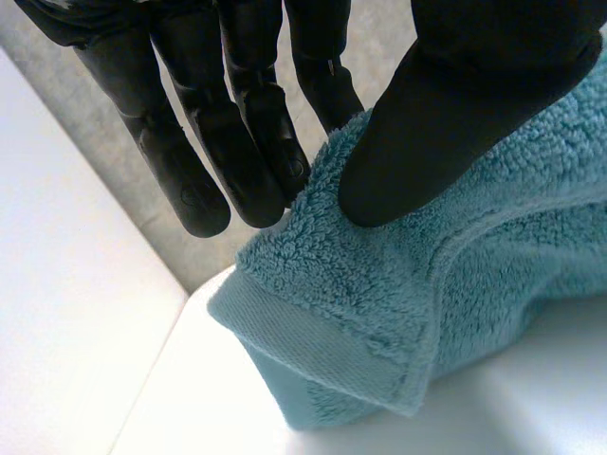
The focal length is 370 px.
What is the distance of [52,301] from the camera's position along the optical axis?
0.36 meters

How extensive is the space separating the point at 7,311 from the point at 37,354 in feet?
0.15

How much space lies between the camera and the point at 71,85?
0.55 meters

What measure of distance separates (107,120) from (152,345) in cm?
34.9

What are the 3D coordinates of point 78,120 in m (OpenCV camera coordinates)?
(-0.347, -0.169, 0.566)

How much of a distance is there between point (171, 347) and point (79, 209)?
0.716ft

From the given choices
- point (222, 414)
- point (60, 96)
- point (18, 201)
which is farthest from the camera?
point (60, 96)

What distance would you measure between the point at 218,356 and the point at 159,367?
0.10 meters

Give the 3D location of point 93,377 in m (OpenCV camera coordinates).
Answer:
(-0.203, 0.142, 0.356)

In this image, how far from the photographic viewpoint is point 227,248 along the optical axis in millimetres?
634

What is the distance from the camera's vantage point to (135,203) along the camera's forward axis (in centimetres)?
60.3

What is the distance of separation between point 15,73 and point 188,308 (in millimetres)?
420

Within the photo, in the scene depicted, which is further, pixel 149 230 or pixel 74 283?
pixel 149 230

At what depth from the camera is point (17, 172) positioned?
16.63 inches

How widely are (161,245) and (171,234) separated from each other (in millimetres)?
24

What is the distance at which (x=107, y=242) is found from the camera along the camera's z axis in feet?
1.66

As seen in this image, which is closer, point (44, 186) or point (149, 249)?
point (44, 186)

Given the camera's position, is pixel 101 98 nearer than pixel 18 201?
No

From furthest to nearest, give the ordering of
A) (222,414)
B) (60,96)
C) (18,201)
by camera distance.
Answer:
(60,96) > (18,201) > (222,414)

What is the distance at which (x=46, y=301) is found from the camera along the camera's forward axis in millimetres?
358

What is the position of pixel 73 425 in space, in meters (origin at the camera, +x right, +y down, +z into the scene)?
(-0.195, 0.165, 0.312)

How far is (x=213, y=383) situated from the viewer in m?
0.32

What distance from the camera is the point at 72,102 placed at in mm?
559
